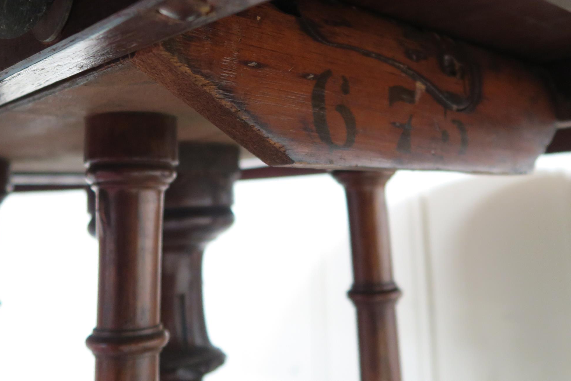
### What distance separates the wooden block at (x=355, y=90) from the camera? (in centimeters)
27.1 cm

